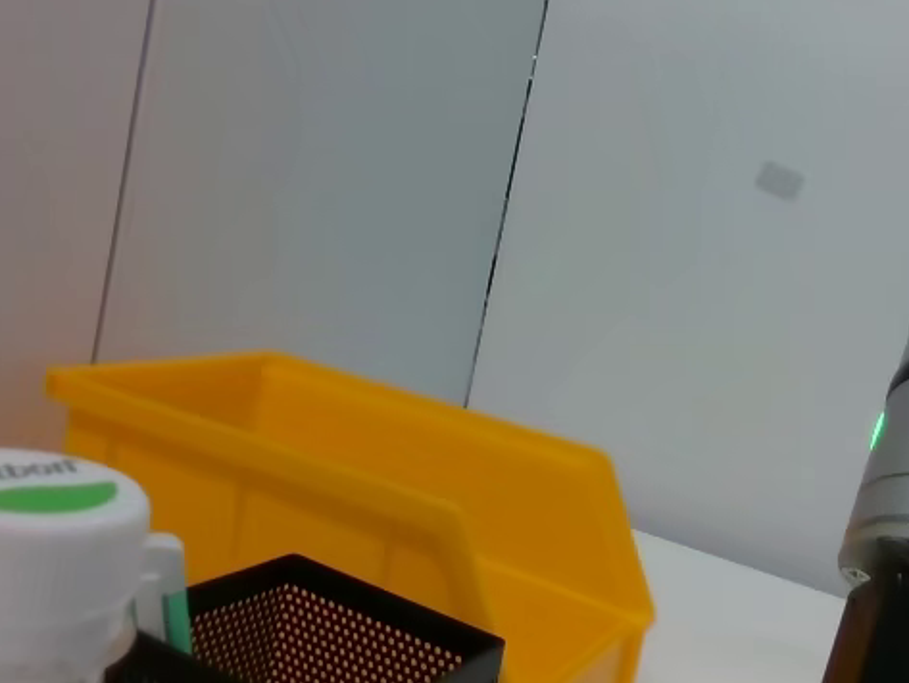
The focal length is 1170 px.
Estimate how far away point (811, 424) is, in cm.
82.4
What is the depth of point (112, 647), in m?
0.154
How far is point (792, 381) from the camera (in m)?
0.829
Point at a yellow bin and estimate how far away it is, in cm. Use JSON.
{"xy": [266, 455], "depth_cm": 41.1}
